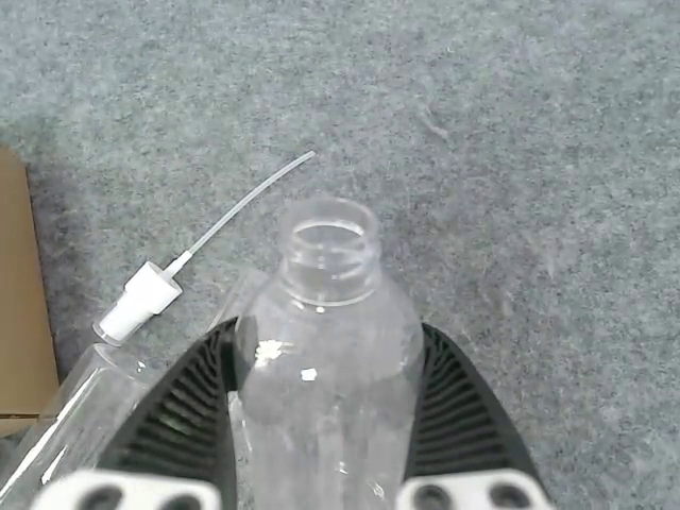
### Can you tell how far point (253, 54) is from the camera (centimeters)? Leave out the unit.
28.8

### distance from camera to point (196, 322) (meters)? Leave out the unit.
0.250

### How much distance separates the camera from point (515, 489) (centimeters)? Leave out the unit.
7.5

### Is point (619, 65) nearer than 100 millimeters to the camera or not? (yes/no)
no

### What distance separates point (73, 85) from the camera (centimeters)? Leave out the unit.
29.6

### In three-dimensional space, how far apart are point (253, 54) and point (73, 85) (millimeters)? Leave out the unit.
113

